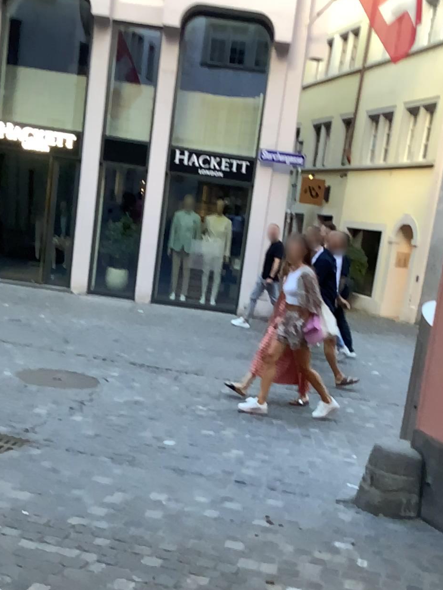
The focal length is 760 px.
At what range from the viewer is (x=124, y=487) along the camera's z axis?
4199 millimetres

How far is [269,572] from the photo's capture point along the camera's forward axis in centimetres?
327

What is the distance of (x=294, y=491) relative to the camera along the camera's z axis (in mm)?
4562

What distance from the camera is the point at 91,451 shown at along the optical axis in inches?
189

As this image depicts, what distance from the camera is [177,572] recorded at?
10.3ft

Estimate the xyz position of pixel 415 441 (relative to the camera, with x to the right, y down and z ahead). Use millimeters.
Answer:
(1173, 886, 4492)

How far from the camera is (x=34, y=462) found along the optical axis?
4.42 meters

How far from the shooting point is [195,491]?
4.32m

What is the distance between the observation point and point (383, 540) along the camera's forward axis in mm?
3897

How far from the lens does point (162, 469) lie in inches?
183
